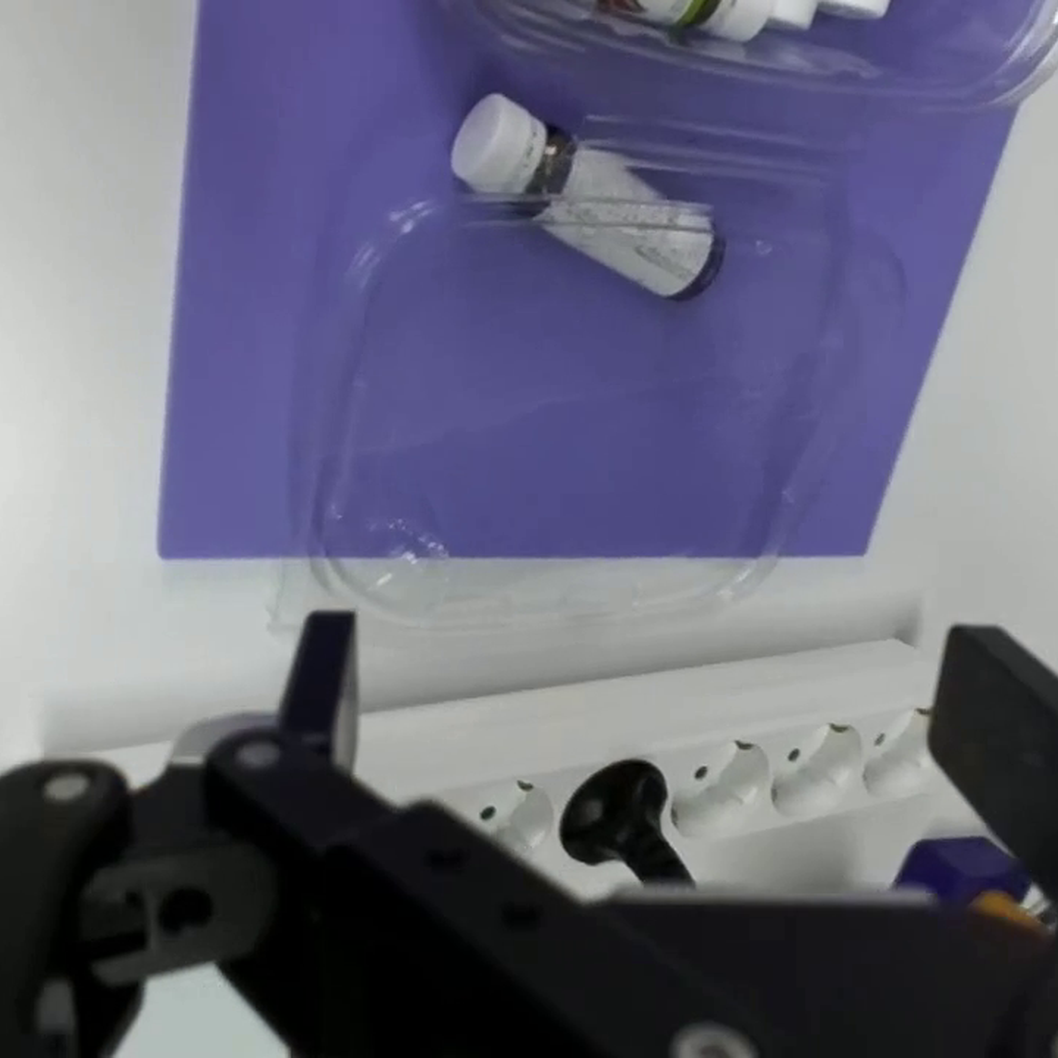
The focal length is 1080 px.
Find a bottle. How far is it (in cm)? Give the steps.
Location: (650, 237)
Endpoints: (461, 125), (718, 271)
Size in pixels = √((718 − 461)² + (271 − 125)²) = 296 px
Physical size ≈ 8.2 cm
Depth = focal length × physical size / size in pixels = 1080 × 8.2 / 296 = 29.9 cm
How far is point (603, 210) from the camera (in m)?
0.279
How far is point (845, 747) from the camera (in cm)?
39.4
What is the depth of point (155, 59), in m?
0.243
